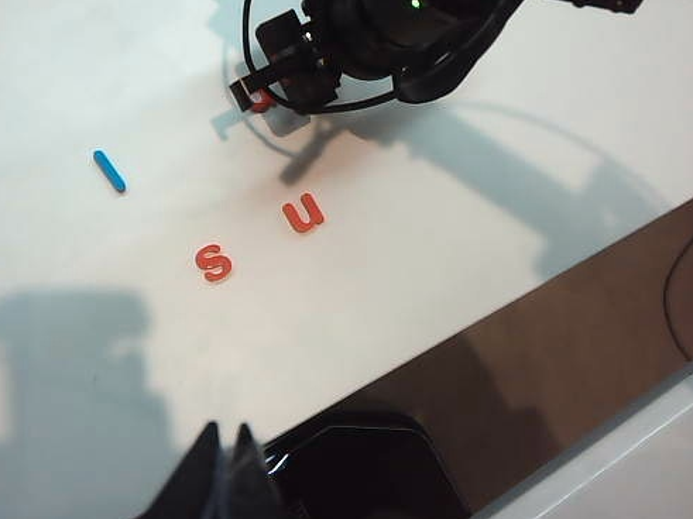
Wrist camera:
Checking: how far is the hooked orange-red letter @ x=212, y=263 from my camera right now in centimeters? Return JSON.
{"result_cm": 42.0}

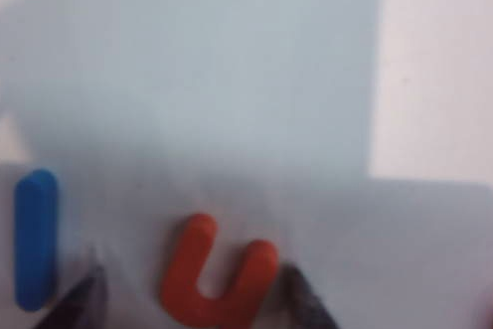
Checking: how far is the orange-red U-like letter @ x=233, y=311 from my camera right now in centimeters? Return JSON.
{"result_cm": 9.7}

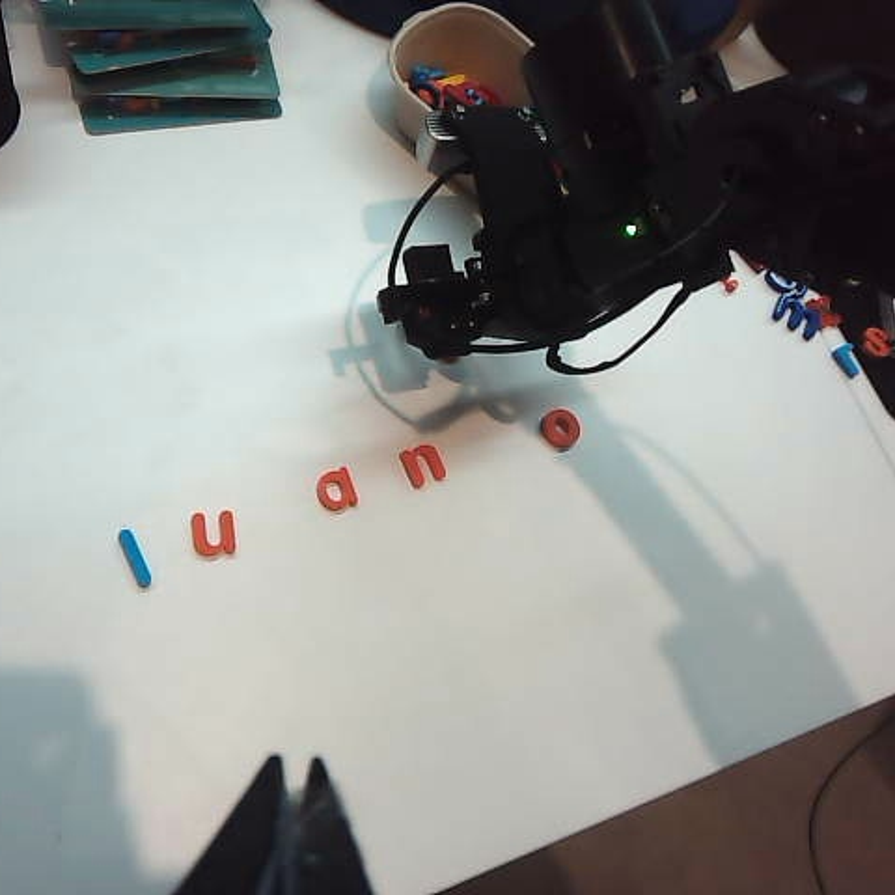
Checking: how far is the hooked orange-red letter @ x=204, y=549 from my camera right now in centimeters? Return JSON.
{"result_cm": 44.9}

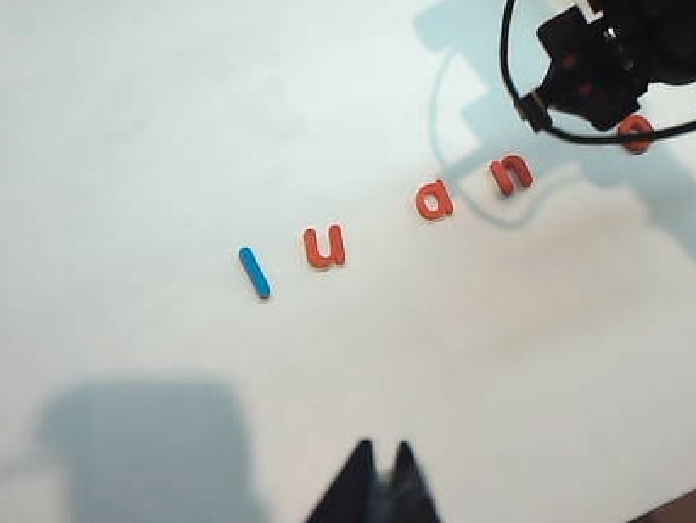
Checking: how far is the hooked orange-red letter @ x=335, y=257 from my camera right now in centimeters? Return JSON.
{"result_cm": 45.5}

